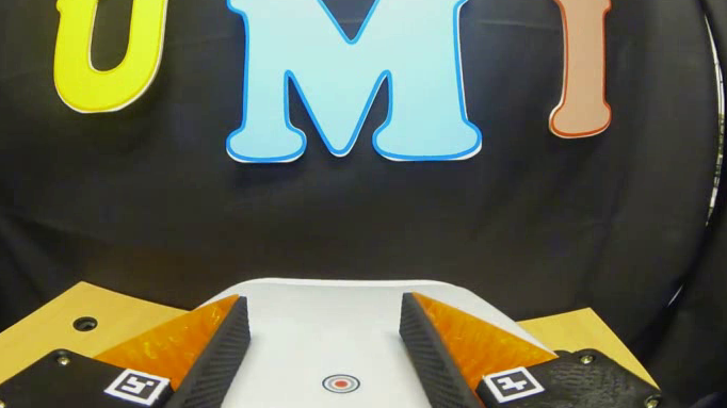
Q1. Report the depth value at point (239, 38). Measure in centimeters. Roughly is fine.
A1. Approx. 39 centimeters

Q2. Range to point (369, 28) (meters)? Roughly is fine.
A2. Approx. 0.38 meters

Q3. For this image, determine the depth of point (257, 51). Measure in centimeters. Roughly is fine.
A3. Approx. 39 centimeters

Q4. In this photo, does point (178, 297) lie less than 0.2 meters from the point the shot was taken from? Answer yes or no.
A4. No

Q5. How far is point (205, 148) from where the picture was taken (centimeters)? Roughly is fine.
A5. Approx. 45 centimeters

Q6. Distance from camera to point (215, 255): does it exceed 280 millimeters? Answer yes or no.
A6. Yes

